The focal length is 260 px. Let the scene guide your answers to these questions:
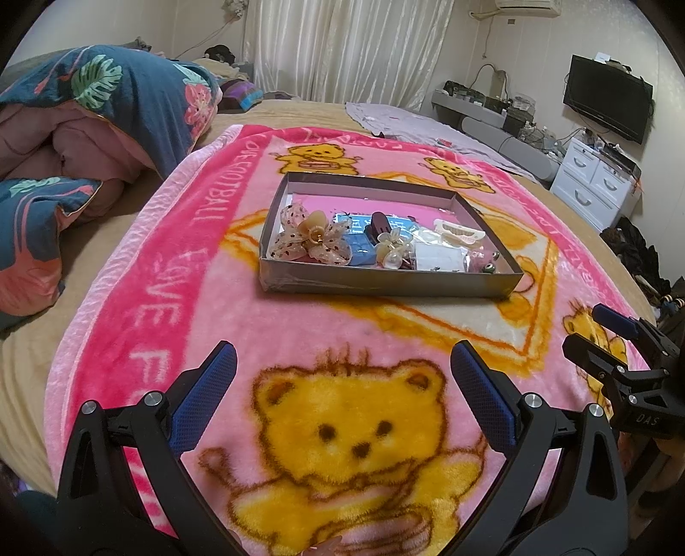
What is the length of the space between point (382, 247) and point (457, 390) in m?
0.169

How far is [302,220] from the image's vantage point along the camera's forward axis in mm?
294

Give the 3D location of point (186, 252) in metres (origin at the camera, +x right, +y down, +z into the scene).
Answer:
(-0.188, -0.024, 0.281)

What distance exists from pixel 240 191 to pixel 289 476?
15.84 inches

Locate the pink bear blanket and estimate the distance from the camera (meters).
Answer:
(343,428), 0.157 meters

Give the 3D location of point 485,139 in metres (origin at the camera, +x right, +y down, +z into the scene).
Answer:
(1.261, -1.166, 1.848)

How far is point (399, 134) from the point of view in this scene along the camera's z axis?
0.792 metres

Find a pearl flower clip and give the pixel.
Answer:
(394, 252)

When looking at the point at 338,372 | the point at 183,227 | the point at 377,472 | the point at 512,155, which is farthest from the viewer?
the point at 512,155

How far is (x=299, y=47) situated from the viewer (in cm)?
184.3

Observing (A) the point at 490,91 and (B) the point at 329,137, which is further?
(A) the point at 490,91

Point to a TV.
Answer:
[608, 99]

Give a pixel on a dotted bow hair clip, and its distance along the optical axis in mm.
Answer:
[311, 240], 270 mm

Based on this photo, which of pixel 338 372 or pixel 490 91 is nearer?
pixel 338 372

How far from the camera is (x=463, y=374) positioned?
3.84 inches

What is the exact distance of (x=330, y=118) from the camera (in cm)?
98.6

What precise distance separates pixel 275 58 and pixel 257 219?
260.0cm

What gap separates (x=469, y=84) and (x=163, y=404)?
3.537 m

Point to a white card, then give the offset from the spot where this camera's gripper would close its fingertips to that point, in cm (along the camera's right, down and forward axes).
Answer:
[441, 259], offset (10.8, -4.9, 14.0)

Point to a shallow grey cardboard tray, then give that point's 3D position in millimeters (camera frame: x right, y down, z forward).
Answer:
(385,285), at (43, 13, 253)

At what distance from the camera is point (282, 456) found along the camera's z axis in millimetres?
137

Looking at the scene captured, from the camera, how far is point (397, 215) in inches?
15.68

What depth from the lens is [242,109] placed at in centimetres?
100.1
